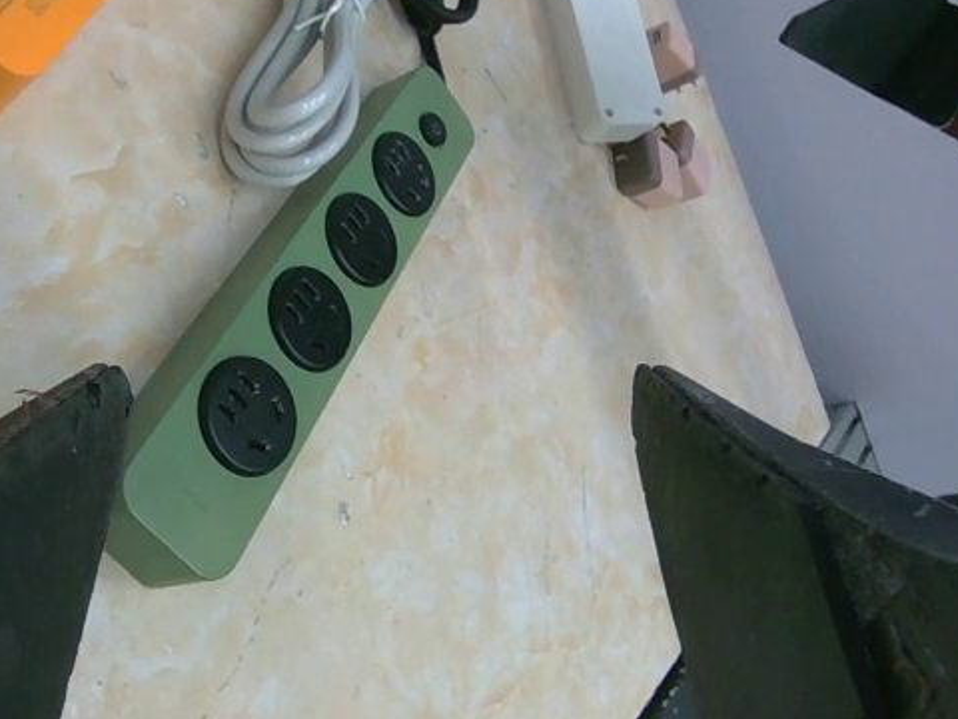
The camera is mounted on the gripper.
To place the green power strip at <230, 402> at the white power strip at <613, 88>, the robot would have to move it horizontally to the right in the image.
Toward the white power strip at <613, 88>, the green power strip at <230, 402> must move in the image in this vertical direction: up.
the depth move for the white power strip at <613, 88> to reach the green power strip at <230, 402>, relative to the camera, is closer
